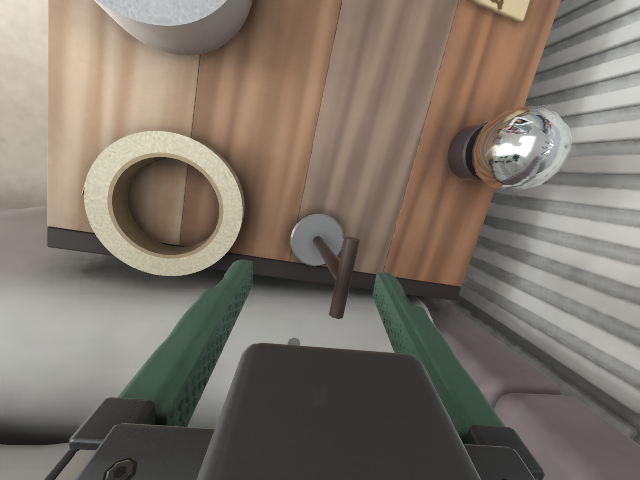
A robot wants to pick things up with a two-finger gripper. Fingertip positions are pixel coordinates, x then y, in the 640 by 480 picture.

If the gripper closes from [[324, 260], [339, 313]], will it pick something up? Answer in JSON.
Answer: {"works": false, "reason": "finger_hits_object"}

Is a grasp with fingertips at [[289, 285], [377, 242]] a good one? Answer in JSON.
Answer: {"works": true}

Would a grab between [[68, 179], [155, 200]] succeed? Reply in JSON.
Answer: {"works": true}

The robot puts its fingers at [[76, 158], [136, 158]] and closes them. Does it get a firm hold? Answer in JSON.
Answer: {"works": false, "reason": "finger_hits_object"}

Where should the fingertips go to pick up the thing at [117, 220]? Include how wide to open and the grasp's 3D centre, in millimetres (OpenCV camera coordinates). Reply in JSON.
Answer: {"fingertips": [[129, 123], [159, 176]], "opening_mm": 43, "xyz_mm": [-138, -70, 220]}

